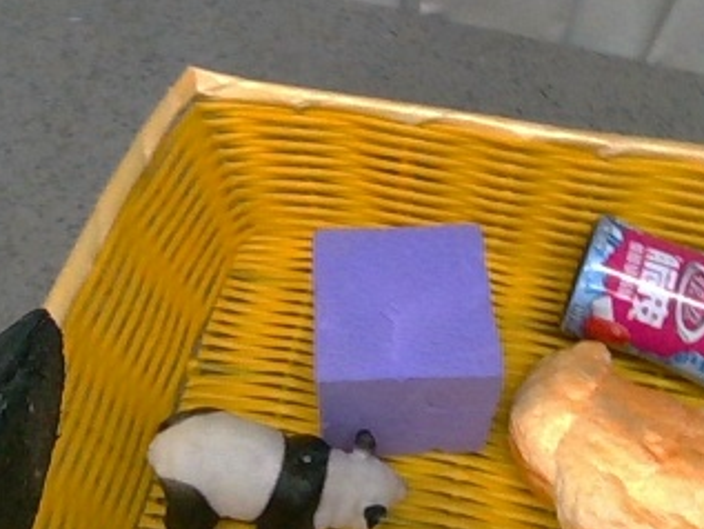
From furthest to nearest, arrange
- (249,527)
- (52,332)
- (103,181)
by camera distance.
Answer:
(103,181) > (249,527) > (52,332)

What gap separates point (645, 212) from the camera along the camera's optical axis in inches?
13.87

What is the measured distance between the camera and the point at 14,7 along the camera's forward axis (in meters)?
0.469

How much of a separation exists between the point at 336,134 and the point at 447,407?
0.124 metres

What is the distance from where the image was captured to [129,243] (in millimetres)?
314

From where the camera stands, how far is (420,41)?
1.525 ft

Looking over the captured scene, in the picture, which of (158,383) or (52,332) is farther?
(158,383)

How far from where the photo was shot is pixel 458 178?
35.6 centimetres

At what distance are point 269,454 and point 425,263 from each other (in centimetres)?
7.8

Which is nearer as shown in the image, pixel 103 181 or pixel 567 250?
pixel 567 250

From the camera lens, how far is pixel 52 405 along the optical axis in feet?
0.318

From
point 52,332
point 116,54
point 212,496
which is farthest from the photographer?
point 116,54

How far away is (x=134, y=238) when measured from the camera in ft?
1.041

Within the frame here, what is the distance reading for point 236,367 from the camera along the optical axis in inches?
13.34

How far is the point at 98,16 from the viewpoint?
1.532 feet

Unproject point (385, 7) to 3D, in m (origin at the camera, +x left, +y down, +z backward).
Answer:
(-0.018, -0.142, -0.481)

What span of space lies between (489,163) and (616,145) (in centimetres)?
4.9

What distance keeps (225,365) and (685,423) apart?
0.162 m

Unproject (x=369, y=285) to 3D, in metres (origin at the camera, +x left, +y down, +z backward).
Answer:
(-0.006, 0.006, -0.288)

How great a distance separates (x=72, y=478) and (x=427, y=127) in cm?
18.0

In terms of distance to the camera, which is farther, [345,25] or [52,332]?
[345,25]

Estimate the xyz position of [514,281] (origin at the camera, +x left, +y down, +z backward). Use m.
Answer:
(-0.066, 0.006, -0.367)

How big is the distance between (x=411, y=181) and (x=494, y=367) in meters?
0.111
